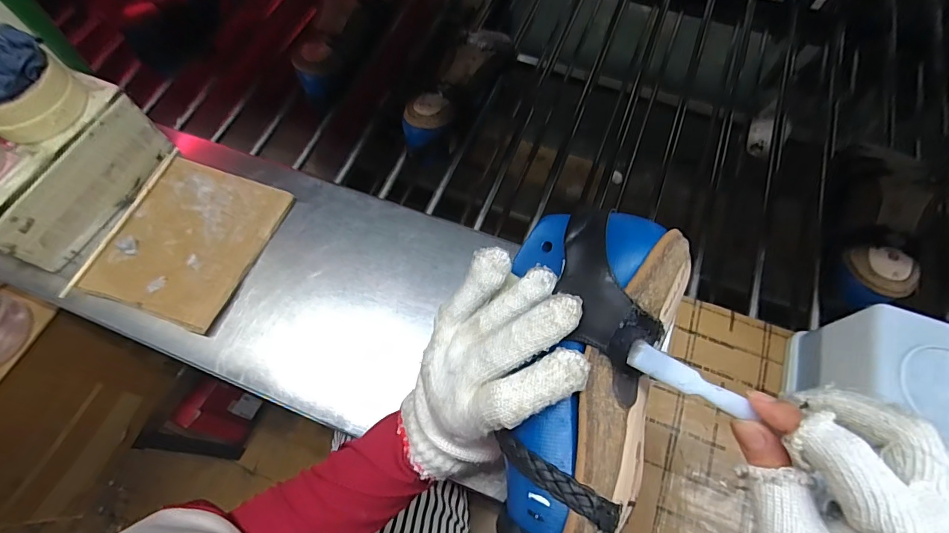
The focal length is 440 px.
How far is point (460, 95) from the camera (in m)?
0.547
